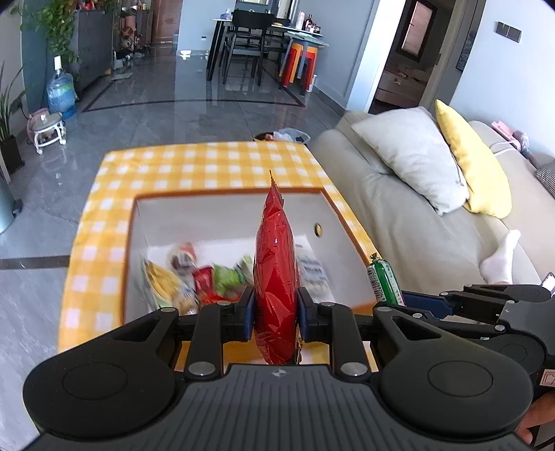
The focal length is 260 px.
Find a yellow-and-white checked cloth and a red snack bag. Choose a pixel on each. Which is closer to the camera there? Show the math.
Yellow-and-white checked cloth: at (104, 222), depth ≈ 41.1 cm
Red snack bag: at (276, 274), depth ≈ 12.4 cm
Depths: 12.4 < 41.1
Answer: red snack bag
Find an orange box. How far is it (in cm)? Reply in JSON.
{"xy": [347, 260], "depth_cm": 36.9}
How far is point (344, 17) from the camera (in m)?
1.880
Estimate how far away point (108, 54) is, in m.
2.146
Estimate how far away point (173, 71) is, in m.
2.610
